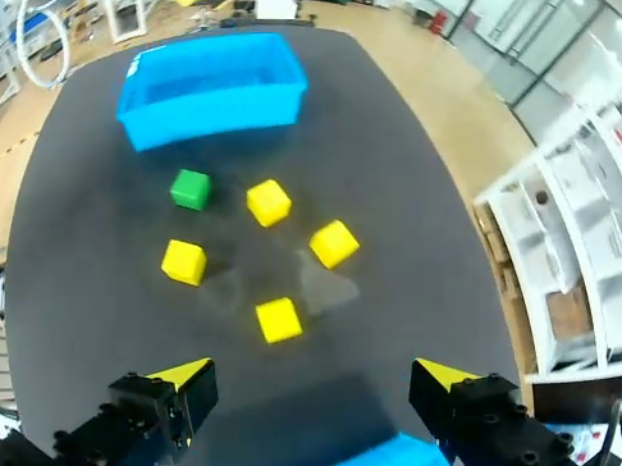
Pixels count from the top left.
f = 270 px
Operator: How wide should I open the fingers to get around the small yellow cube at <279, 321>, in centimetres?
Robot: 3 centimetres
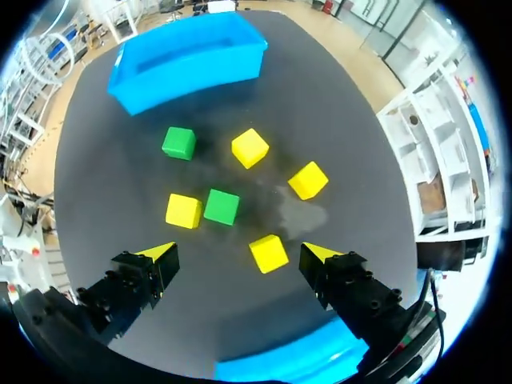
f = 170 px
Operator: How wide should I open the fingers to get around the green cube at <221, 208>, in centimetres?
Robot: 3 centimetres
